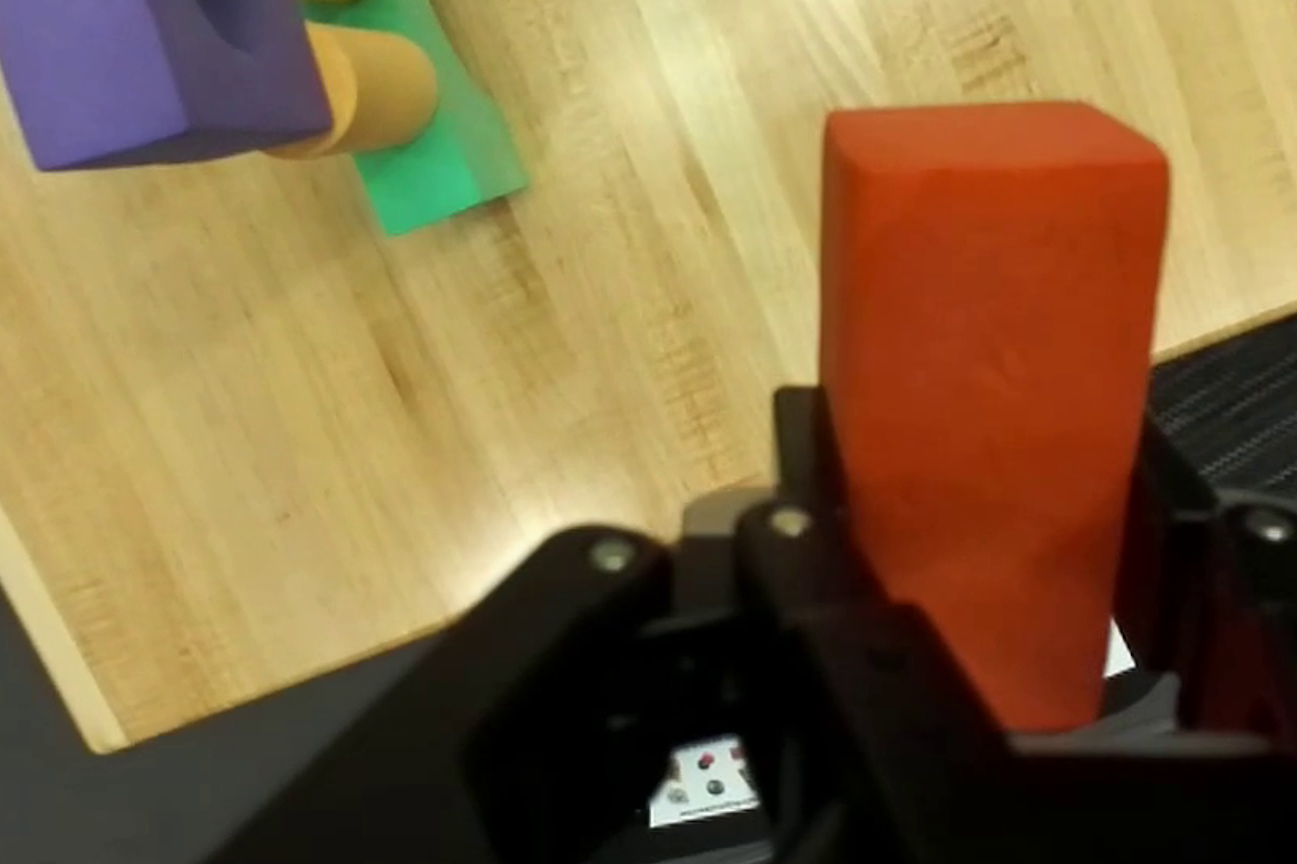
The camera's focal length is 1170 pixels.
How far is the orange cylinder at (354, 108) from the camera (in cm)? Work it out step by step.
True size ≈ 3.6 cm
Endpoints: (349, 152), (365, 30)
Size in the image = √((365 − 349)² + (152 − 30)²) = 123 px
Depth = focal length × true size / size in the image = 1170 × 3.6 / 123 = 34.2 cm
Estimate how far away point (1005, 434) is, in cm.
13.9
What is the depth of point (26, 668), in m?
1.67
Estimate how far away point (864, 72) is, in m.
0.46
